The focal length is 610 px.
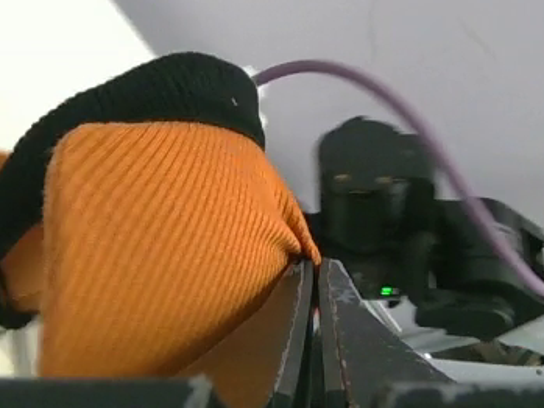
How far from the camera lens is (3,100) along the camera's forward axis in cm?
52.2

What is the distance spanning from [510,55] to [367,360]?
2.100ft

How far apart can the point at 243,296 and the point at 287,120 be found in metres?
0.646

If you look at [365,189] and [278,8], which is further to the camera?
[278,8]

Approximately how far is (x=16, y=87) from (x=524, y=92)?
519mm

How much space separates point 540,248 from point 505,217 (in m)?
0.040

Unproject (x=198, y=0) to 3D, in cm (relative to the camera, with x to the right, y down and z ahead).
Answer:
(-8.1, -22.8, 69.2)

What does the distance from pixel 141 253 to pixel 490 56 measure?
0.620 metres

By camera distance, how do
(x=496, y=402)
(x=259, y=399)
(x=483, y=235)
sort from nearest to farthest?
(x=496, y=402) → (x=259, y=399) → (x=483, y=235)

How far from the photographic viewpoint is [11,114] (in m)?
0.522

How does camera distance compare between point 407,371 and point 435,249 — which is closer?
point 407,371

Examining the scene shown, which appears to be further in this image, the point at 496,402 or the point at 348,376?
the point at 348,376

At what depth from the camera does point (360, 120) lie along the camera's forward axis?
35.1 centimetres

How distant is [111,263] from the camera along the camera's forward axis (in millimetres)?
112

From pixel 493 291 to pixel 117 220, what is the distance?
0.288 m

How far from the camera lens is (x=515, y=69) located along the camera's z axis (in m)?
0.653

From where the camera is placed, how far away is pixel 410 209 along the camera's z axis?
1.092 ft

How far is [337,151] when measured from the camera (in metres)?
0.336

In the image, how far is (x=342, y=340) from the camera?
0.091 m

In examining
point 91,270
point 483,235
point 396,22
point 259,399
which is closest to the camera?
point 259,399

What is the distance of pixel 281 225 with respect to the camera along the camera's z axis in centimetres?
13.5

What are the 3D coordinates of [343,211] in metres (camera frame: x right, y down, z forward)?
(0.039, 0.004, 0.332)

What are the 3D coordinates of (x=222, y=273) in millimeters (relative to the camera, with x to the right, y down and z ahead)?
(-10, 14, 121)
